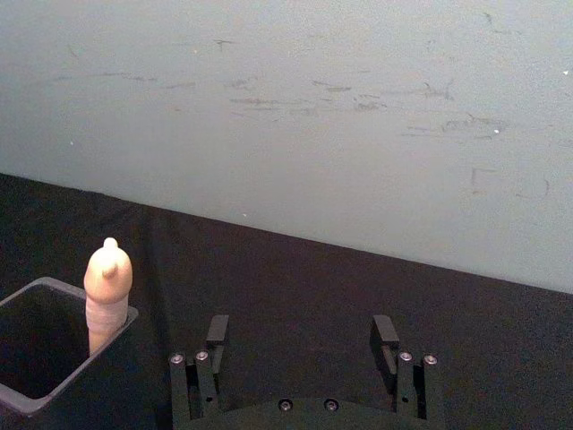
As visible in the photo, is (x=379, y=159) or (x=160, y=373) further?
(x=379, y=159)

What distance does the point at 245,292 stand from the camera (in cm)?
35.9

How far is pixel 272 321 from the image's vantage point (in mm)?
329

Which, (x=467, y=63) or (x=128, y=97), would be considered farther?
(x=128, y=97)

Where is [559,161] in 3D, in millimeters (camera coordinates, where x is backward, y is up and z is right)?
(-311, 48, 244)

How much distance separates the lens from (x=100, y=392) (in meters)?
0.140

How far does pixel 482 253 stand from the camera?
37.5 cm

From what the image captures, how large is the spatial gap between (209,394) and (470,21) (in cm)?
33.0

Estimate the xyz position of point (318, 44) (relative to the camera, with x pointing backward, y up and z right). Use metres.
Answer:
(-0.338, 0.165, 0.032)

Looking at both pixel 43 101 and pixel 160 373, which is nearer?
pixel 160 373

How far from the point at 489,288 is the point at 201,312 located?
0.289 metres

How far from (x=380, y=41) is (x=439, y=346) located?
0.904ft

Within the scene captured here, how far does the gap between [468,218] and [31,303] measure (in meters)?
0.370

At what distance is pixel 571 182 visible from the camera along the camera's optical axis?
1.032 ft

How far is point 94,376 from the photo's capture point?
135 millimetres

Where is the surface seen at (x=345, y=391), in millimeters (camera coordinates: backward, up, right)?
(-273, -137, 47)

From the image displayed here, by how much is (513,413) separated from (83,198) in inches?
22.27

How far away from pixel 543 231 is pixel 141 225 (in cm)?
45.6

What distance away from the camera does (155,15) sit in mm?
384

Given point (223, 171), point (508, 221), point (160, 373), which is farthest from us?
point (223, 171)

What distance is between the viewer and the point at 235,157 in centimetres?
43.3

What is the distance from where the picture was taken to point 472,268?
0.386 m

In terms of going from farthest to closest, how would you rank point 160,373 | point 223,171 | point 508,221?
point 223,171, point 508,221, point 160,373
